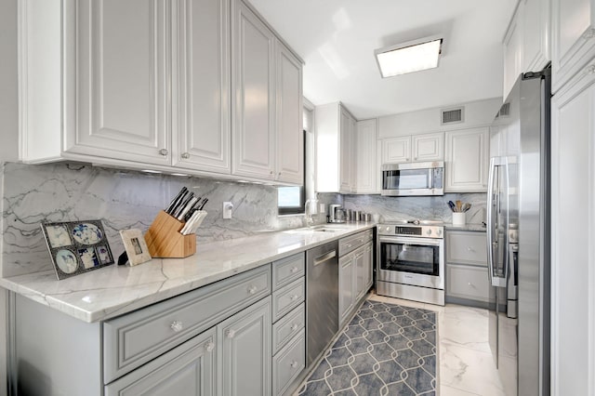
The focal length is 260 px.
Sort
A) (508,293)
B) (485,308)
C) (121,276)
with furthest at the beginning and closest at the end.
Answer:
(485,308) > (508,293) > (121,276)

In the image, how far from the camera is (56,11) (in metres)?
0.88

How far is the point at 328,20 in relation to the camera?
1832 millimetres

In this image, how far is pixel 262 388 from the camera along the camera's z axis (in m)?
1.31

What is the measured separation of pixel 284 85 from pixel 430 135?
2.45m

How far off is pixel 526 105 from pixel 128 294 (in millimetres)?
1810

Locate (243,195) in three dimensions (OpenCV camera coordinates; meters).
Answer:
(-0.46, -0.02, 2.15)

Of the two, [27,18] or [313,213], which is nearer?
[27,18]

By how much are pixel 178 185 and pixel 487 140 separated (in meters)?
3.62

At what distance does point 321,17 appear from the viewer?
1.79 metres

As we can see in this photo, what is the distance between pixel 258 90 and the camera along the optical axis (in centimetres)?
182

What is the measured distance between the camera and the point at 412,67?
2.31m

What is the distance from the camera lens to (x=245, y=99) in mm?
1696

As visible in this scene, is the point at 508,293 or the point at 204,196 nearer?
the point at 508,293

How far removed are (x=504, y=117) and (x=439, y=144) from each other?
84.2 inches

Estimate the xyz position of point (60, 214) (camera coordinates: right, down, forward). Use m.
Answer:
(-1.01, 0.07, 1.09)

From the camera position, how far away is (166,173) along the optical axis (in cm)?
144

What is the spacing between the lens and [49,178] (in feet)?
3.51

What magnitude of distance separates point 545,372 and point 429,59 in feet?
7.27

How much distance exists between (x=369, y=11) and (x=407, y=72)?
0.85m

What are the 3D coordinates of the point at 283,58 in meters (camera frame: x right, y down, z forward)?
(-0.12, -1.15, 2.09)

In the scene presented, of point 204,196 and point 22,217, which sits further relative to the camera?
point 204,196

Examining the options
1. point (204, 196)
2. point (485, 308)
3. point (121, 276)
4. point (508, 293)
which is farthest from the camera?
point (485, 308)
